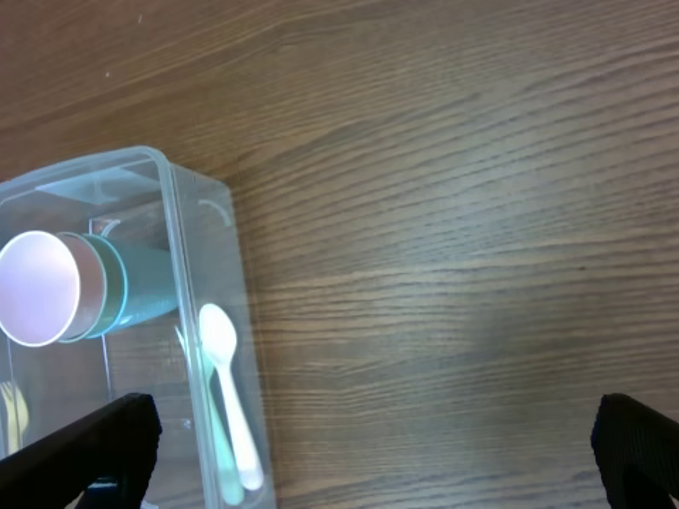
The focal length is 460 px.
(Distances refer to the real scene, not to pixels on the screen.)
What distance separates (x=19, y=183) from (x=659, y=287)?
46.3cm

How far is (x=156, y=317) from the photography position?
43.5 cm

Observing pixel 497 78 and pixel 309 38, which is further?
pixel 309 38

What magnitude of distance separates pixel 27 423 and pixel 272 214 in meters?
0.262

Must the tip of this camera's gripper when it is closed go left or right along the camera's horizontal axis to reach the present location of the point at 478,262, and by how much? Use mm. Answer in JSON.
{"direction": "right", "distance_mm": 98}

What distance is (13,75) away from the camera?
50.1 cm

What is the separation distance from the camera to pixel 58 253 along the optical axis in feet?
1.004

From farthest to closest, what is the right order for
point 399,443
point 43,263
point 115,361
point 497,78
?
point 115,361 > point 399,443 > point 497,78 > point 43,263

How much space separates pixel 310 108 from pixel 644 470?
35.5cm

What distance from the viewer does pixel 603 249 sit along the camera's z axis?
0.306 meters

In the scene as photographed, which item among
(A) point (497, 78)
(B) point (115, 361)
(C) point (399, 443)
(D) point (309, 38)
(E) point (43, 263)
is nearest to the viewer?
(E) point (43, 263)

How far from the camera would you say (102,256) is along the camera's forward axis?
0.326m

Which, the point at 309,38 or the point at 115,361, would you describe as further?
the point at 115,361

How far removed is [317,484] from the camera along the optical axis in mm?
378

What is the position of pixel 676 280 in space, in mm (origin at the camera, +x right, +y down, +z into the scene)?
(226, 18, 290)

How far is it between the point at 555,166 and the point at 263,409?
0.303 m

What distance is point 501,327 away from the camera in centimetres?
32.9

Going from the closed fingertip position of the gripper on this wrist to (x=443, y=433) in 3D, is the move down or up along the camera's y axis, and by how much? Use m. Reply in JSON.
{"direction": "down", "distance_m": 0.101}

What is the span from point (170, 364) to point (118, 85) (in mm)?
271

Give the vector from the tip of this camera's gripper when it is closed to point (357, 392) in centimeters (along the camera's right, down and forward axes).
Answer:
(0.9, 7.6, 27.2)

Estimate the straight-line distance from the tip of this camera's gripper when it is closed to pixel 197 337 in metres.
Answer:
0.247

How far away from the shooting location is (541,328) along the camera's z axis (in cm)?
32.0

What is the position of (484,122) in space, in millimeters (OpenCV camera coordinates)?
(108, -99, 335)

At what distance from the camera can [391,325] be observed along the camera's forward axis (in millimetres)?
358

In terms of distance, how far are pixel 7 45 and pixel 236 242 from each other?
34.9cm

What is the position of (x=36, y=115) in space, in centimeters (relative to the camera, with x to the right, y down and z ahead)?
(-31.1, -14.4, 48.9)
